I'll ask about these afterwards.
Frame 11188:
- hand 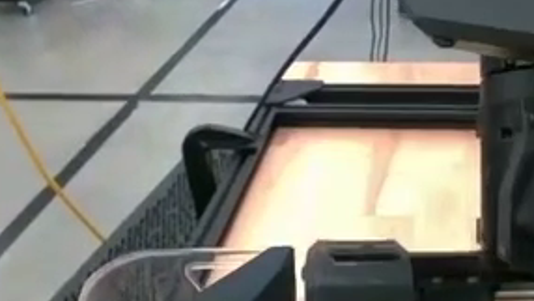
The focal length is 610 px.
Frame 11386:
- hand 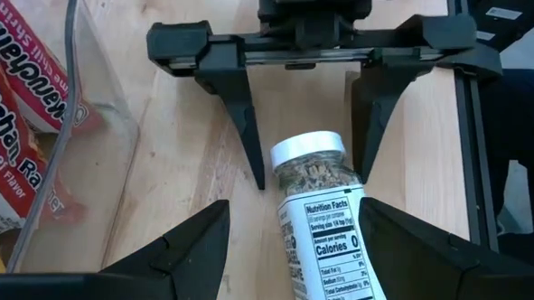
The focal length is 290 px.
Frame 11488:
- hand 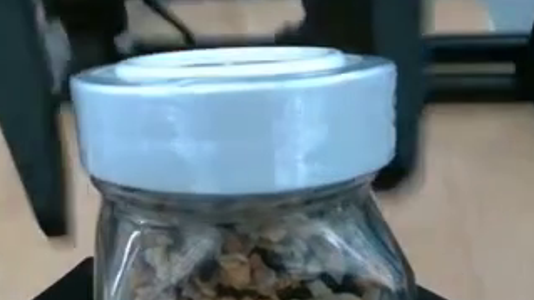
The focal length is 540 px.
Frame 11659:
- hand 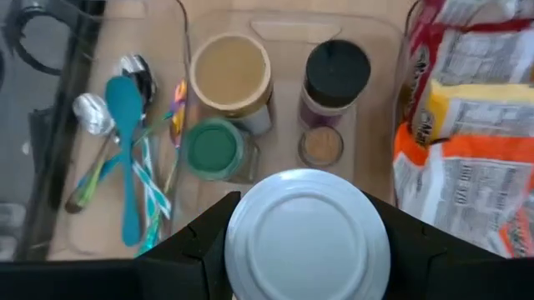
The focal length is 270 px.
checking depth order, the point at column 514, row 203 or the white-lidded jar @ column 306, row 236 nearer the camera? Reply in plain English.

Looks like the white-lidded jar @ column 306, row 236.

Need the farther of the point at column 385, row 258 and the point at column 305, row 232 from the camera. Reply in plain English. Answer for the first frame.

The point at column 305, row 232 is the more distant one.

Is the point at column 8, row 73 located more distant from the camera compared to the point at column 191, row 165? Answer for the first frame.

yes

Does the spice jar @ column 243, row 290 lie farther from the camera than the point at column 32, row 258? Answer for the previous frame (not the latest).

no

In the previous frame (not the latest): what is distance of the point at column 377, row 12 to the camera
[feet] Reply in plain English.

Roughly 0.3 feet from the viewpoint.

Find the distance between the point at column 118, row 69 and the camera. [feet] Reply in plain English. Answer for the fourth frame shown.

The point at column 118, row 69 sits about 1.0 feet away.

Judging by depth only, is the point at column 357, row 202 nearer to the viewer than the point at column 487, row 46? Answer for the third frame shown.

yes

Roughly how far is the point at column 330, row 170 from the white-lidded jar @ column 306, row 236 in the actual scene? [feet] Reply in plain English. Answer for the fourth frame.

Best guess: 0.7 feet.

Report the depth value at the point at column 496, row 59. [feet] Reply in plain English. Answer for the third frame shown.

Depth: 1.6 feet.

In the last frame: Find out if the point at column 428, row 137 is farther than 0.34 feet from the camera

yes

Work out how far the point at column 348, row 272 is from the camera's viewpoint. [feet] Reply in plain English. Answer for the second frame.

It's roughly 0.5 feet from the lens.

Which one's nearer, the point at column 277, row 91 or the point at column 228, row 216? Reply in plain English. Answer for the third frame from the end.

The point at column 228, row 216, I think.

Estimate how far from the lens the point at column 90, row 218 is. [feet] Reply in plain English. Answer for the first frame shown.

The camera is 6.8 feet from the point at column 90, row 218.

